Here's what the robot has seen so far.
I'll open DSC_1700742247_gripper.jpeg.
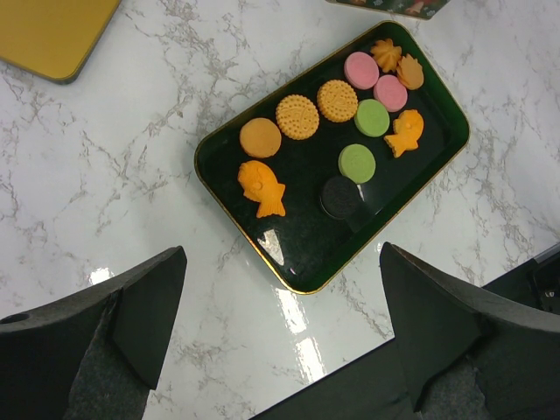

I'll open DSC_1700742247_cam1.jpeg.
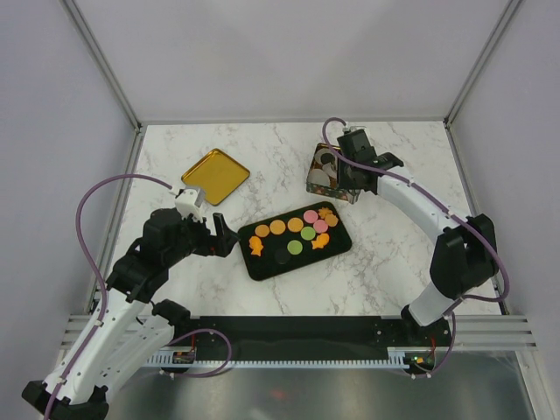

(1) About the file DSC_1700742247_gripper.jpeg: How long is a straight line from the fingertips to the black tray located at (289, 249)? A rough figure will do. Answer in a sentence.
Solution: The distance separating the black tray located at (289, 249) from the fingertips is 20 centimetres.
